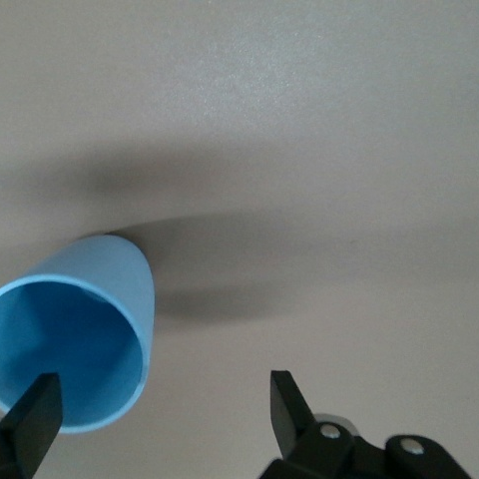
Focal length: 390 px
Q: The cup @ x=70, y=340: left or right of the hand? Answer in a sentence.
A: That's left.
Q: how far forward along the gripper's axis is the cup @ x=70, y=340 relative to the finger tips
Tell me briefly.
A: Still 2.9 in.
